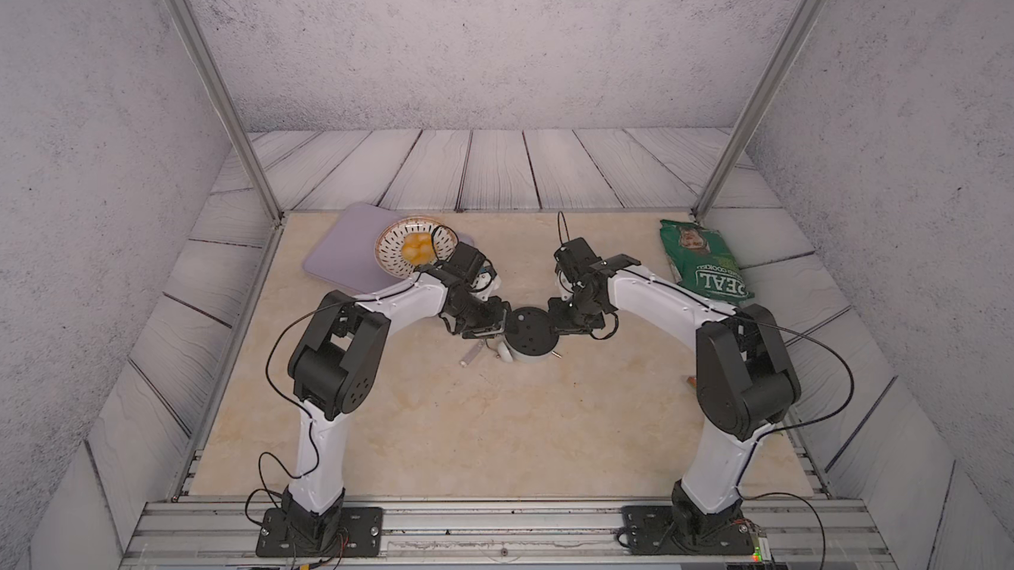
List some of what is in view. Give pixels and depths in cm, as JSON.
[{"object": "green snack bag", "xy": [704, 263], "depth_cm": 106.0}]
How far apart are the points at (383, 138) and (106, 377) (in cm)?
71.1
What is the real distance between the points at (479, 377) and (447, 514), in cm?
25.2
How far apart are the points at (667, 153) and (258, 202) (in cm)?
107.0
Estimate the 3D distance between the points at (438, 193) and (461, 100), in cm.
28.4
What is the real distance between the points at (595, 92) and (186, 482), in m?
1.128
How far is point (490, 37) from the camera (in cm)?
91.8
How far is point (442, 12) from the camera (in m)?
0.880
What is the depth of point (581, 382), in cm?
91.7
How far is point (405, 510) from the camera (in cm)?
77.8
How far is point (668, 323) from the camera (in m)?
0.582
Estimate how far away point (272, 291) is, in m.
1.078
